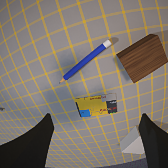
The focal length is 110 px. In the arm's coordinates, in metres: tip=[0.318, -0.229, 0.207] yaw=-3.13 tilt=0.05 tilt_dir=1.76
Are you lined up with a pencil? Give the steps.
Pencil: at (86, 60)
Where the gripper would land: (95, 66)
Gap right in the image ≈ -0.015 m
Gap up in the image ≈ 0.014 m
Image right, in the arm's axes = (cos(yaw), sin(yaw)) = (cos(-3.13), sin(-3.13)) = (-1.000, -0.012)
Image up, in the arm's axes = (-sin(yaw), cos(yaw)) = (0.012, -1.000)
Move = gap right * image right + gap up * image up = -0.015 * (-1.000, -0.012) + 0.014 * (0.012, -1.000) = (0.015, -0.014) m
New position = tip + move = (0.318, -0.229) + (0.015, -0.014) = (0.333, -0.243) m
Length of the move = sqrt(0.015^2 + (-0.014)^2) = 0.021 m
Lined up (within 0.02 m)? 0.021 >= 0.02, so no
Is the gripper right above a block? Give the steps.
Block: at (143, 57)
Where the gripper would land: (95, 66)
Gap right in the image ≈ 0.074 m
Gap up in the image ≈ 0.026 m
Image right, in the arm's axes = (cos(yaw), sin(yaw)) = (cos(-3.13), sin(-3.13)) = (-1.000, -0.012)
Image up, in the arm's axes = (-sin(yaw), cos(yaw)) = (0.012, -1.000)
Move = gap right * image right + gap up * image up = 0.074 * (-1.000, -0.012) + 0.026 * (0.012, -1.000) = (-0.074, -0.027) m
New position = tip + move = (0.318, -0.229) + (-0.074, -0.027) = (0.244, -0.256) m
Length of the move = sqrt((-0.074)^2 + (-0.027)^2) = 0.079 m
Lined up (within 0.02 m)? 0.079 >= 0.02, so no
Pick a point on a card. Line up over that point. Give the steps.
Card: at (96, 105)
Where the gripper would land: (95, 66)
Gap right in the image ≈ 0.003 m
Gap up in the image ≈ -0.086 m
Image right, in the arm's axes = (cos(yaw), sin(yaw)) = (cos(-3.13), sin(-3.13)) = (-1.000, -0.012)
Image up, in the arm's axes = (-sin(yaw), cos(yaw)) = (0.012, -1.000)
Move = gap right * image right + gap up * image up = 0.003 * (-1.000, -0.012) + (-0.086) * (0.012, -1.000) = (-0.004, 0.086) m
New position = tip + move = (0.318, -0.229) + (-0.004, 0.086) = (0.314, -0.143) m
Length of the move = sqrt((-0.004)^2 + 0.086^2) = 0.086 m
Lined up before the move (within 0.02 m)? 0.086 >= 0.02, so no
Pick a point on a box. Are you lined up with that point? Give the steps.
Box: at (132, 142)
Where the gripper would land: (95, 66)
Gap right in the image ≈ 0.094 m
Gap up in the image ≈ -0.186 m
Image right, in the arm's axes = (cos(yaw), sin(yaw)) = (cos(-3.13), sin(-3.13)) = (-1.000, -0.012)
Image up, in the arm's axes = (-sin(yaw), cos(yaw)) = (0.012, -1.000)
Move = gap right * image right + gap up * image up = 0.094 * (-1.000, -0.012) + (-0.186) * (0.012, -1.000) = (-0.096, 0.185) m
New position = tip + move = (0.318, -0.229) + (-0.096, 0.185) = (0.222, -0.044) m
Length of the move = sqrt((-0.096)^2 + 0.185^2) = 0.208 m
Lined up (within 0.02 m)? 0.208 >= 0.02, so no
